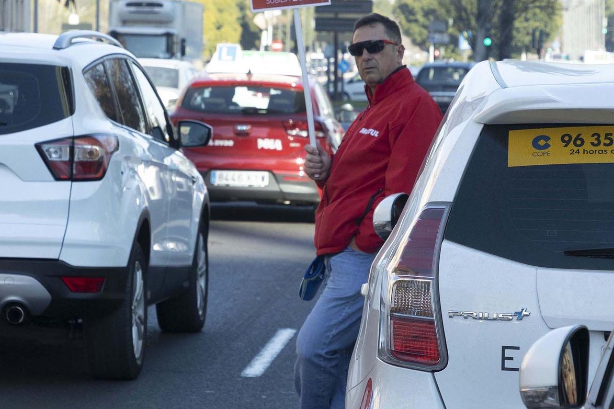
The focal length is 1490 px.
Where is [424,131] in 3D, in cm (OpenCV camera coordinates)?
(42, -26, 527)

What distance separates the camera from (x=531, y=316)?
3634 mm

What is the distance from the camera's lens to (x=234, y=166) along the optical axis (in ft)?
53.4

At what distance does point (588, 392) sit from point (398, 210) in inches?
84.9

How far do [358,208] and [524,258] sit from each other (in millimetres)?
1701

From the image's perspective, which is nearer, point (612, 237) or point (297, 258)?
point (612, 237)

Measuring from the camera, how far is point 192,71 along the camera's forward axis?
28739 mm

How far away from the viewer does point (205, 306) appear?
9.97 m

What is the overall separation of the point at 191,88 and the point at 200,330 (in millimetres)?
7530

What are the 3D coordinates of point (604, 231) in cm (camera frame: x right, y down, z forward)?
(75, 7, 376)

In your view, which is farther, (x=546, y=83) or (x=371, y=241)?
(x=371, y=241)

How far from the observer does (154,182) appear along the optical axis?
27.5 feet

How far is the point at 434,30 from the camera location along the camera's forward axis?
6308 cm

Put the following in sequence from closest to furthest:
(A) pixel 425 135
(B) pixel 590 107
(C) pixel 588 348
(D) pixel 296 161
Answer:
1. (C) pixel 588 348
2. (B) pixel 590 107
3. (A) pixel 425 135
4. (D) pixel 296 161

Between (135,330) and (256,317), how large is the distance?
251 centimetres

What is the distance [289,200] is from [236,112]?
3.71ft

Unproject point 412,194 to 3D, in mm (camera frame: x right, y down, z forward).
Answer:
(299, -29, 4223)

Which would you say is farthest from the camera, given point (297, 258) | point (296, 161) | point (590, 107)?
point (296, 161)

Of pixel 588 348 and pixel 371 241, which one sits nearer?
pixel 588 348

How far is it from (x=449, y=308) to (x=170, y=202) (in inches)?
205

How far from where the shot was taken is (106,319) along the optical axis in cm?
753

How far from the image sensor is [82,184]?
7.27m

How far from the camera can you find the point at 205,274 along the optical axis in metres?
9.96
